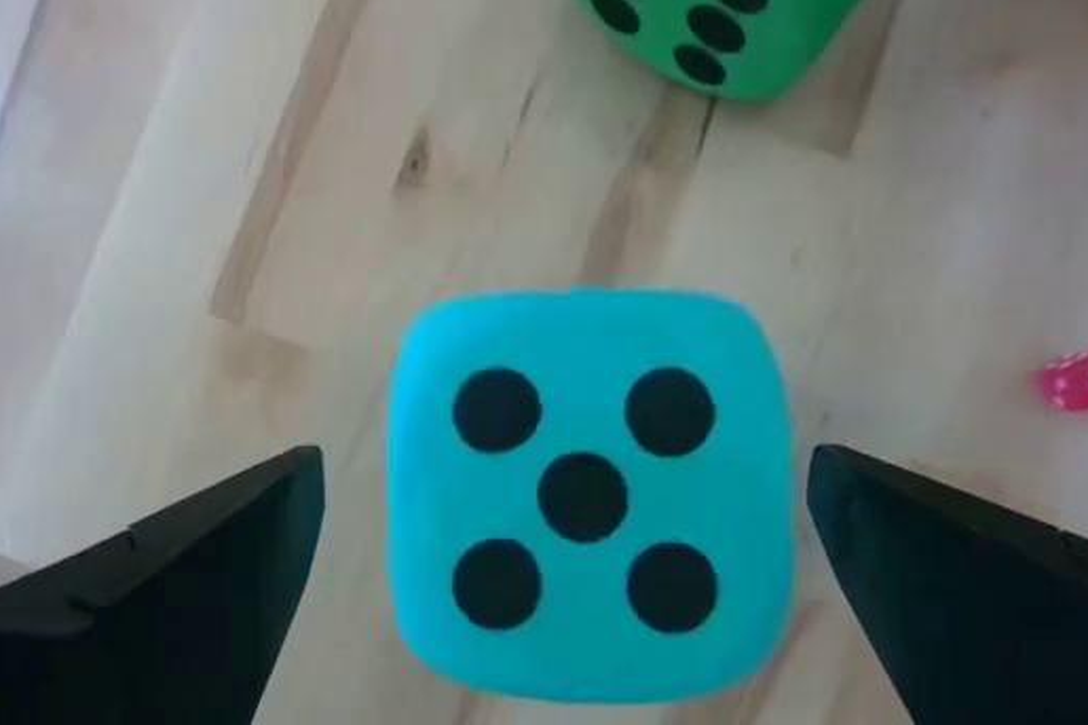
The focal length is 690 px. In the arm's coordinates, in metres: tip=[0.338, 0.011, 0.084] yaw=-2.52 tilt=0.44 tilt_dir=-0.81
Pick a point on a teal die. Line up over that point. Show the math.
Teal die: pixel (586, 495)
Where the gripper would land: (570, 460)
Offset right in the picture ≈ 0.003 m
Offset up in the picture ≈ -0.007 m
Picture right, in the arm's axes = (cos(yaw), sin(yaw)) = (cos(-2.52), sin(-2.52)) = (-0.813, -0.582)
Picture up, in the arm's axes = (-sin(yaw), cos(yaw)) = (0.582, -0.813)
Move = offset right · picture right + offset up · picture up = 0.003 · (-0.813, -0.582) + (-0.007) · (0.582, -0.813) = (-0.007, 0.004) m
New position = tip + move = (0.338, 0.011) + (-0.007, 0.004) = (0.331, 0.015) m
Distance to move = √((-0.007)² + 0.004²) = 0.008 m
Lined up to begin with (within 0.02 m)? 0.008 < 0.02, so yes
